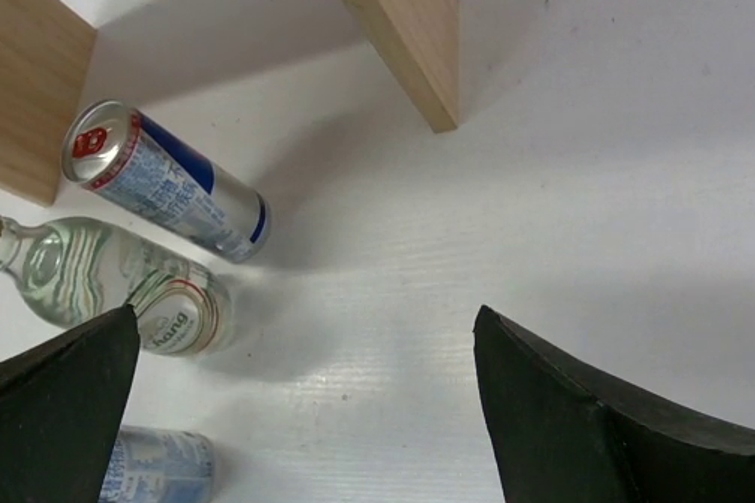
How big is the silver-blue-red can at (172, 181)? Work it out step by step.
Real size ≈ 13.5 cm
Opposite edges: (71, 129), (266, 230)
Size in pixels = sqrt((266 - 71)^2 + (230 - 129)^2) = 220 px
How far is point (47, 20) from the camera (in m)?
0.549
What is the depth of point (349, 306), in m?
0.354
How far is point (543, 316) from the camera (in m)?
0.298
